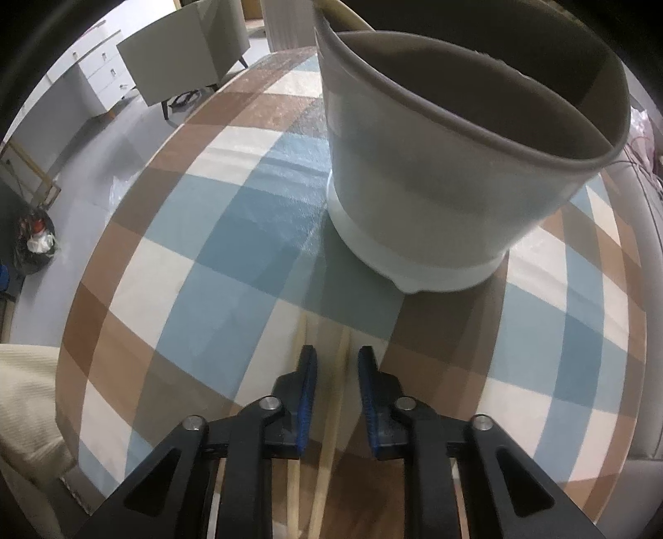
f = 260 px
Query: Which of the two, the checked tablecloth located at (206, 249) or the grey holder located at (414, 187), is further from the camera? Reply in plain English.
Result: Farther: the checked tablecloth
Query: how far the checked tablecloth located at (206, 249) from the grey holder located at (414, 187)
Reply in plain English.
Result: It's about 130 millimetres.
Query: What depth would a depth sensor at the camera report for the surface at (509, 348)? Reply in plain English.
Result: Maybe 126 millimetres.
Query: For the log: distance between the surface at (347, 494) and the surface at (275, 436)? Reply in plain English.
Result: They're about 75 millimetres apart.
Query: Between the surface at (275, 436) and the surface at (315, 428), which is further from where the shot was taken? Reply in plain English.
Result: Farther: the surface at (315, 428)
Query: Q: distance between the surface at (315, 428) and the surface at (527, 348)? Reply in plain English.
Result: Roughly 135 millimetres in a straight line.
